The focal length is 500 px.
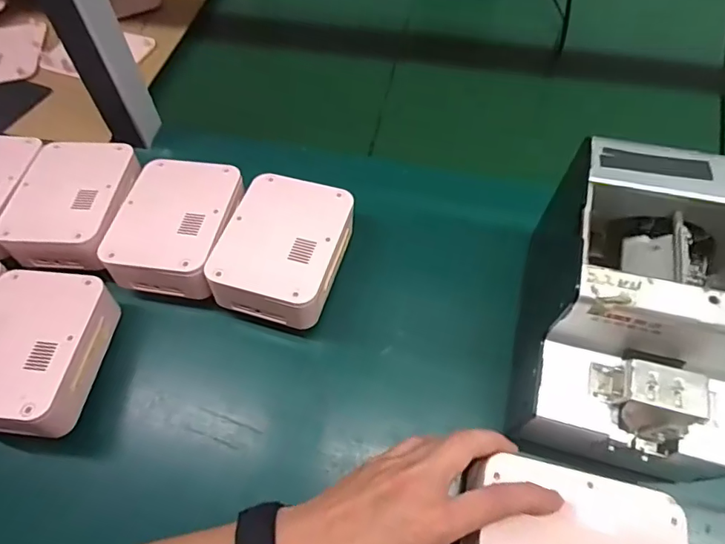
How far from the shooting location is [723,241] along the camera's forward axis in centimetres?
36.1

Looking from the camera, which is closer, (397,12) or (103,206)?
(103,206)

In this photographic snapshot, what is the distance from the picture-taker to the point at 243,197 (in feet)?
1.491

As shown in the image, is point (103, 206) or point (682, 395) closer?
point (682, 395)

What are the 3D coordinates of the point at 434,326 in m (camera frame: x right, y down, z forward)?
(0.083, 0.064, 0.606)

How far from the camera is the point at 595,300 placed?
29.8 cm

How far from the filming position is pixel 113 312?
424 mm

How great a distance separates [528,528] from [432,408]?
27.4 centimetres

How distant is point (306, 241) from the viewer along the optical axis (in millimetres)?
420

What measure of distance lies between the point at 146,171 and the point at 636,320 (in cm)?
42.3

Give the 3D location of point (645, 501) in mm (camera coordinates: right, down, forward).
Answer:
(176, 144, 331)

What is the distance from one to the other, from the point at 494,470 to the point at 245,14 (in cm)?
66.3

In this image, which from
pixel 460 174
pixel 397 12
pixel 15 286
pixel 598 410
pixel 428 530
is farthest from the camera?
pixel 397 12

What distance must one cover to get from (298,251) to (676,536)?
31.7 cm

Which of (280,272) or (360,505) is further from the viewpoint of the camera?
(280,272)

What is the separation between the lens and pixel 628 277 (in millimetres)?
299

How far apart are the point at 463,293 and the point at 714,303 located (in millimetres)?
329

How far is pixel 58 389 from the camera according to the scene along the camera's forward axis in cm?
36.1

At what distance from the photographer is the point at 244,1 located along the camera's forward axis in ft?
2.296

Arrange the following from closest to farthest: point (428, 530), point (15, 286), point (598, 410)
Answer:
point (428, 530) → point (598, 410) → point (15, 286)

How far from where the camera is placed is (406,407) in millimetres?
587

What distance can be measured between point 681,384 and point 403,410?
32.0 cm

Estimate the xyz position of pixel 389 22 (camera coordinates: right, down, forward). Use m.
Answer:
(0.039, -0.389, 0.780)
